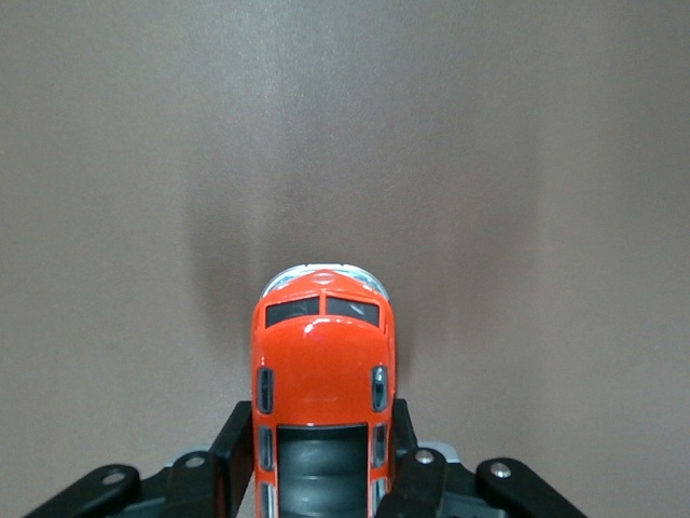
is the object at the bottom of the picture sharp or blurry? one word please sharp
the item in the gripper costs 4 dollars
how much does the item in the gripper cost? 4 dollars
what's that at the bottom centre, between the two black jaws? an orange toy vehicle
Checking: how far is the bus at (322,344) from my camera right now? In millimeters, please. Approximately 123mm.
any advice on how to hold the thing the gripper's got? grip it gently by both sides so the shiny paint doesn't get scratched.
